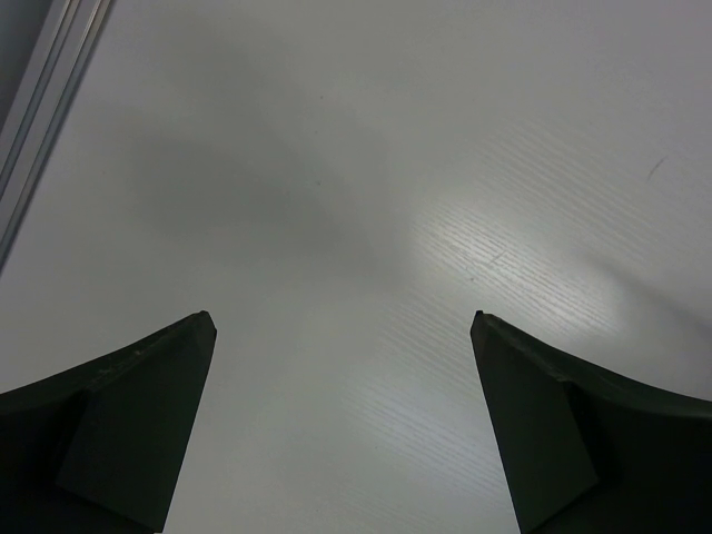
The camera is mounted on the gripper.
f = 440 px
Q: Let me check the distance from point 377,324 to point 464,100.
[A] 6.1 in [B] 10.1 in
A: A
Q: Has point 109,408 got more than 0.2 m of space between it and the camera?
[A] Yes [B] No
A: B
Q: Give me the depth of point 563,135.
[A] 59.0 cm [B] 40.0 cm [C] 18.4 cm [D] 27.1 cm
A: D
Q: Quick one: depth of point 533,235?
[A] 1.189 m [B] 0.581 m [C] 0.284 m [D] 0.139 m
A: C
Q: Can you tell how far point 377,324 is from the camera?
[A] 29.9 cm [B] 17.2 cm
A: A
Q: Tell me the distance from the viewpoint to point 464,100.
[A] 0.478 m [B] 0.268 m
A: B
